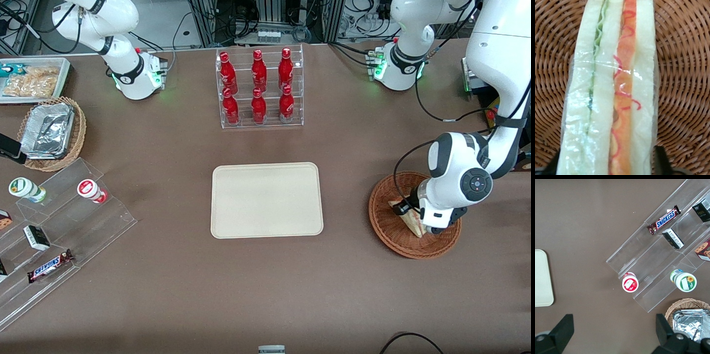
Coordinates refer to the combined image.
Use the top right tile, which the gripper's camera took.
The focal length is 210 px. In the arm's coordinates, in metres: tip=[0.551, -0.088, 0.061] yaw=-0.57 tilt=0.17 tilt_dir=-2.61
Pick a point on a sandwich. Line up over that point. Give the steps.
Sandwich: pixel (608, 111)
Going straight down, the gripper lands at: (620, 124)
Offset right in the image ≈ 0.004 m
Offset up in the image ≈ 0.053 m
Image right, in the arm's axes = (cos(yaw), sin(yaw)) = (cos(-0.57), sin(-0.57)) = (0.842, -0.540)
Image up, in the arm's axes = (-sin(yaw), cos(yaw)) = (0.540, 0.842)
Move = offset right · image right + offset up · image up = 0.004 · (0.842, -0.540) + 0.053 · (0.540, 0.842) = (0.032, 0.042) m
Goal = tip + move = (0.551, -0.088) + (0.032, 0.042) = (0.583, -0.046) m
Distance to move = √(0.032² + 0.042²) = 0.053 m
Already lined up (within 0.02 m)? 0.053 ≥ 0.02, so no
